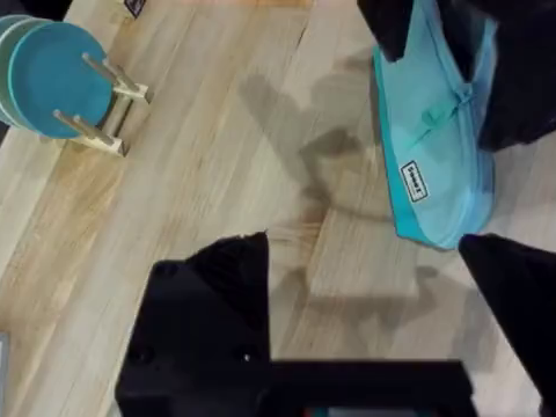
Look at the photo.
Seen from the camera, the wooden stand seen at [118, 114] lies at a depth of 0.481 meters.
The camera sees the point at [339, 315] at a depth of 0.380 meters.
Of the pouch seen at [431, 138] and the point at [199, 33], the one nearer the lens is the pouch seen at [431, 138].
